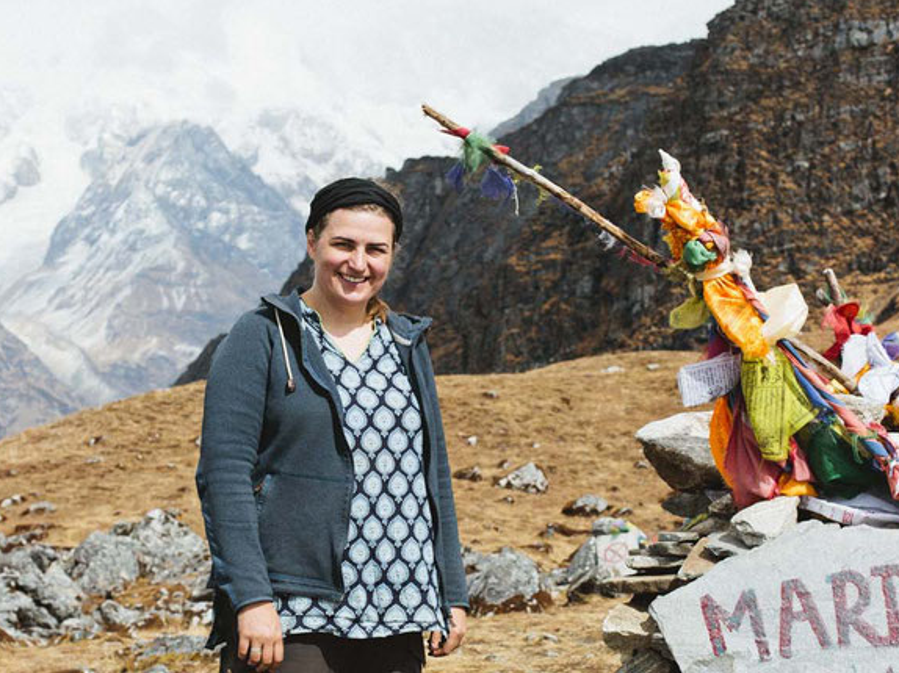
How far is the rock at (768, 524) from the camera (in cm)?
474.2
